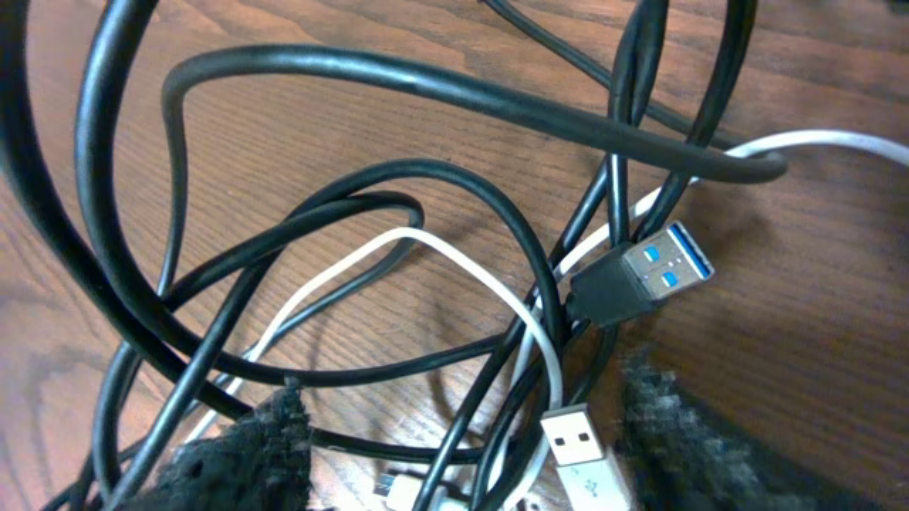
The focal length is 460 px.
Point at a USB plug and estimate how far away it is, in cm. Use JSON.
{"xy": [622, 286], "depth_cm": 9.6}
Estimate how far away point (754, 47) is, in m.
0.14
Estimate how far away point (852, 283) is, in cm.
11.8
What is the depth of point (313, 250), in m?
0.19
